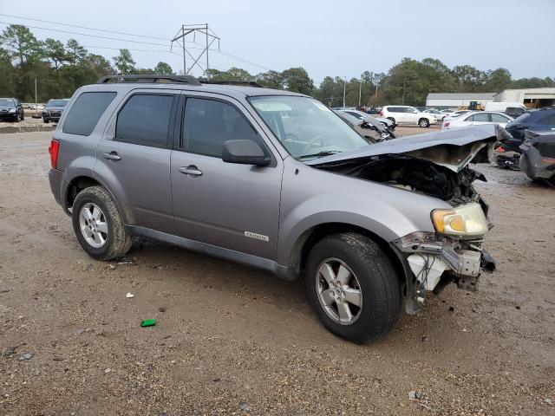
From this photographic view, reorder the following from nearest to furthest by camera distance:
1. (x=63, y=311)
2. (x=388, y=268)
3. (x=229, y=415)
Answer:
(x=229, y=415) < (x=388, y=268) < (x=63, y=311)

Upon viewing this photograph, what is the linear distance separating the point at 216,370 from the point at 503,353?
2.05 meters

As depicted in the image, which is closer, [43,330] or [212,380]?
[212,380]

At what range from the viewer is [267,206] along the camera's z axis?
11.9 feet

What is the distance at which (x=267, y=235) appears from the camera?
3.68 meters

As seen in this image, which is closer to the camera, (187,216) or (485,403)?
(485,403)

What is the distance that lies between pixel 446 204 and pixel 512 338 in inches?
51.1

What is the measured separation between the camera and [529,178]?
11.2 meters

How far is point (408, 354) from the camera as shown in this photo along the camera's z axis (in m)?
3.32

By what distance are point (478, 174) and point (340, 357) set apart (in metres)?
1.96

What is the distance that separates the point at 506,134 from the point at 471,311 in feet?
5.05

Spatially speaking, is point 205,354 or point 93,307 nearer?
point 205,354

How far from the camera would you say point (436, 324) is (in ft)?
12.4

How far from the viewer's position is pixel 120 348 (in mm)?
3322

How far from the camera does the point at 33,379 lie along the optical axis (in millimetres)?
2959

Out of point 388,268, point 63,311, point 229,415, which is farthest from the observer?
point 63,311

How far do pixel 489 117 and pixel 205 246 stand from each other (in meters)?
21.3

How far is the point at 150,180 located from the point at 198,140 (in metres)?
0.63

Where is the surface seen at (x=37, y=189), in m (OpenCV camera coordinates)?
(-4.51, -0.35, 8.77)

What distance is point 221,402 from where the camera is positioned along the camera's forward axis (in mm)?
2770

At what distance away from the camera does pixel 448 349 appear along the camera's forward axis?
3.40m

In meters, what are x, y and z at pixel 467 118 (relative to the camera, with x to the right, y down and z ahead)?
(9.17, -4.33, 22.50)

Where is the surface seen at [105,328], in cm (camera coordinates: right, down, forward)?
(-134, 93, 362)
